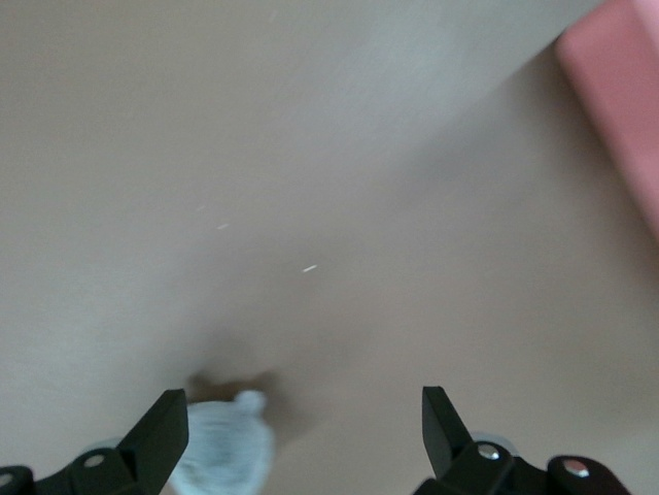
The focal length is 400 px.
<question>Sideways move to line up with the grey plush toy @ <229, 446>, please.</question>
<answer>left: 7.8 centimetres</answer>
<question>The grey plush toy @ <229, 446> relative to the end effector axis, up/down, as seen from the wrist camera?</question>
<answer>down: 13.4 centimetres</answer>
